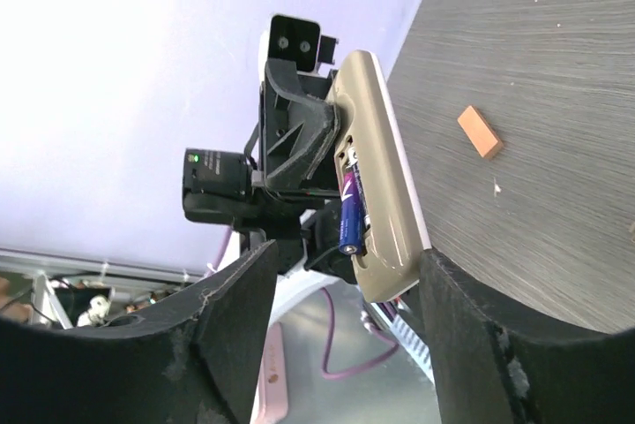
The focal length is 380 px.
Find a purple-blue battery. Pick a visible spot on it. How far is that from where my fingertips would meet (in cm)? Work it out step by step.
Where the fingertips would meet: pixel (346, 256), depth ≈ 14.9 cm
Purple-blue battery: pixel (350, 225), depth ≈ 17.8 cm
Ahead = object depth − fingertip depth = 17.8 − 14.9 = 2.9 cm
Right of the fingertips ≈ 0.1 cm
Down from the fingertips ≈ -1.1 cm
Distance = √(ahead² + right² + down²) = √(2.9² + 0.1² + (-1.1)²) = 3.1 cm
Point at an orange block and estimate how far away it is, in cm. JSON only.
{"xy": [477, 130], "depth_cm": 45.6}
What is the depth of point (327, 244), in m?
0.428
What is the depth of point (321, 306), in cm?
67.5
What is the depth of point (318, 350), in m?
0.650
